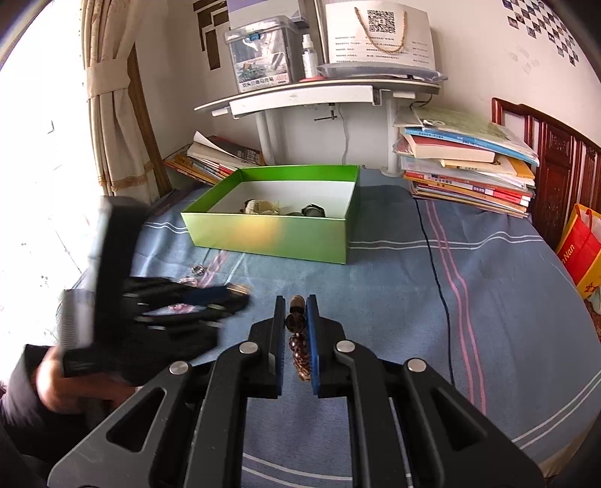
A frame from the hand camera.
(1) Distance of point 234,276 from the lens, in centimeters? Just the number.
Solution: 32.6
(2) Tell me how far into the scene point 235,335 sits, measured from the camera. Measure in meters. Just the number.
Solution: 0.245
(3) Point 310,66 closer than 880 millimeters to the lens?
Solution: Yes
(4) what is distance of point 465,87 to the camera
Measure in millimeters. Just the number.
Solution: 392
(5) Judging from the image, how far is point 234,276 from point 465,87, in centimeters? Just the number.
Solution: 73.1
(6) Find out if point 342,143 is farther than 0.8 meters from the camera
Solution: No
